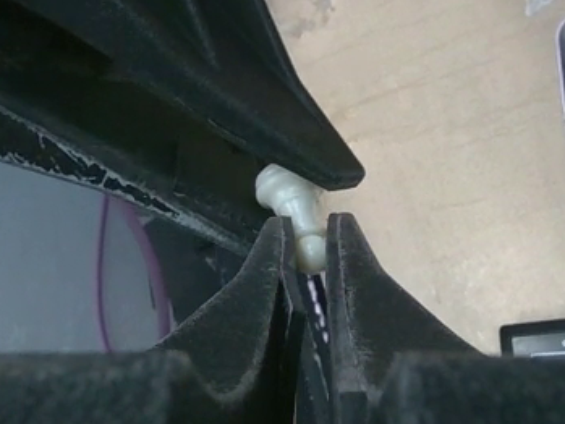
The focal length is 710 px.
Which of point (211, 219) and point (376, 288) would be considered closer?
point (376, 288)

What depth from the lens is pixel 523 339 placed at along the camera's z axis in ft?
1.009

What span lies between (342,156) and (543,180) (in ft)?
0.720

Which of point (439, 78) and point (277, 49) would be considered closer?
point (277, 49)

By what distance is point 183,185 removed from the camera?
0.149 metres

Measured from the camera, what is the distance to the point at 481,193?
0.355 metres

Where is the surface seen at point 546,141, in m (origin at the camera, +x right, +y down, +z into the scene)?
(0.130, -0.035, 0.338)

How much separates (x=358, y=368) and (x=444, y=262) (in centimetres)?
30.0

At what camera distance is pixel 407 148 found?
394mm

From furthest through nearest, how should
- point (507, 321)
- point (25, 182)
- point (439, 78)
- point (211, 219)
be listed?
point (25, 182) → point (439, 78) → point (507, 321) → point (211, 219)

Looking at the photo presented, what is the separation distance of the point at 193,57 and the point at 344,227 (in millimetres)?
44

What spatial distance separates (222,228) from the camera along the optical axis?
0.501 ft

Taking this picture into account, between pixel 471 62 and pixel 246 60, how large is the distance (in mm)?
256

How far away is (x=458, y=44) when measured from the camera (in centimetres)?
38.6

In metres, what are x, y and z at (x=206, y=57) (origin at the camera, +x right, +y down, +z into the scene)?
(-0.015, -0.031, 0.142)

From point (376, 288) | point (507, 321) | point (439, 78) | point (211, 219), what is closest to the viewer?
point (376, 288)

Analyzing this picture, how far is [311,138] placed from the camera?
0.475 feet

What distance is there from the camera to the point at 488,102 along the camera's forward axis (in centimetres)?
36.6

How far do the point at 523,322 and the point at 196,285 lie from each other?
0.220 metres

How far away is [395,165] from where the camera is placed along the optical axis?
1.297ft

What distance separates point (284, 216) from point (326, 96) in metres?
0.315

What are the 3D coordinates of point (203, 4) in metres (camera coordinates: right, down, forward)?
(-0.019, -0.049, 0.163)

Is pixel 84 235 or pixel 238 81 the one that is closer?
pixel 238 81
